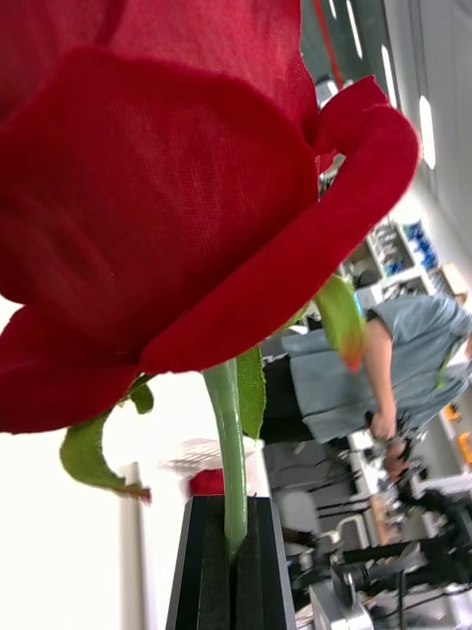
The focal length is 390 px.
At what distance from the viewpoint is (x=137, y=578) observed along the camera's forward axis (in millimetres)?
540

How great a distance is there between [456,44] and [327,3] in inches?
70.65

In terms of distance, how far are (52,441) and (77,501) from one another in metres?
0.085

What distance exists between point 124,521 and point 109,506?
3.6 cm

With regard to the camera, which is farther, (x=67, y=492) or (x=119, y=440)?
(x=119, y=440)

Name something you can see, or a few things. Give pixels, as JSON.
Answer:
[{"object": "red flower", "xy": [158, 196]}]

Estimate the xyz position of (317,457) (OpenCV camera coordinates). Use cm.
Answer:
(80.2, 137.1, 370.8)

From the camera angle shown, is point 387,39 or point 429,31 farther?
point 387,39

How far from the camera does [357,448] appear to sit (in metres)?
2.592

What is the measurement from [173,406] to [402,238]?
5926mm

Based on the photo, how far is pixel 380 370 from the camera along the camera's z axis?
125.7cm

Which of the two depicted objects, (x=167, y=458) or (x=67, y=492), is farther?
(x=167, y=458)

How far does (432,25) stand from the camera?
4.267 metres

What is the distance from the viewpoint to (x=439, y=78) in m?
4.565

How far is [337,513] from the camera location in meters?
3.003

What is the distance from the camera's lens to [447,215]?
5743 mm

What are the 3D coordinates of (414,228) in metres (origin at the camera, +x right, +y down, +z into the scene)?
(2.765, -1.323, 5.875)

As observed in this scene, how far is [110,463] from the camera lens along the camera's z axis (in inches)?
22.57
